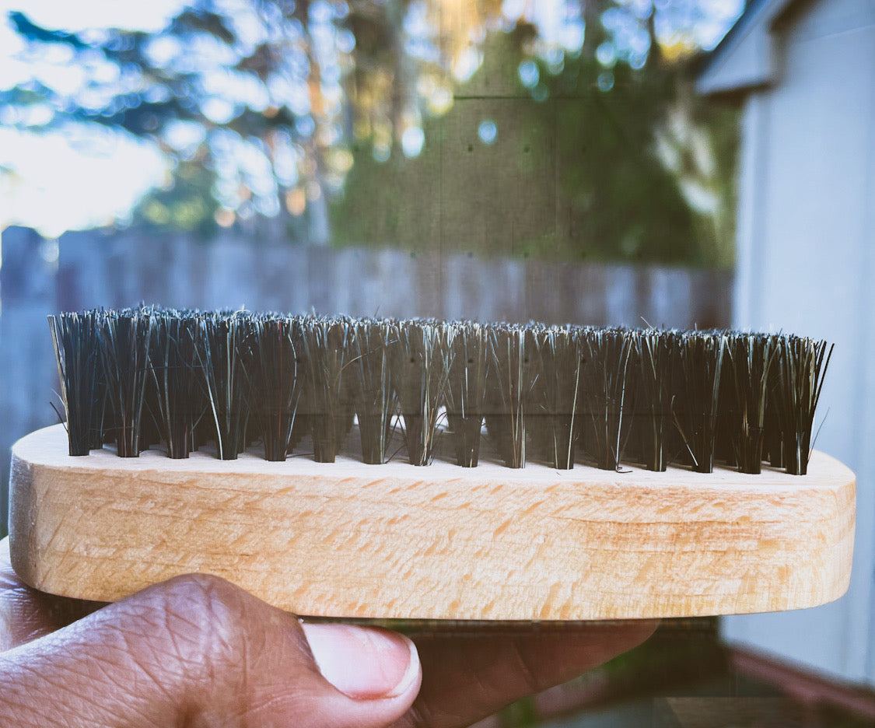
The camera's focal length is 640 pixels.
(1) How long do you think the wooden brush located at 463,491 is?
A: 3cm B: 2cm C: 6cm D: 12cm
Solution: D
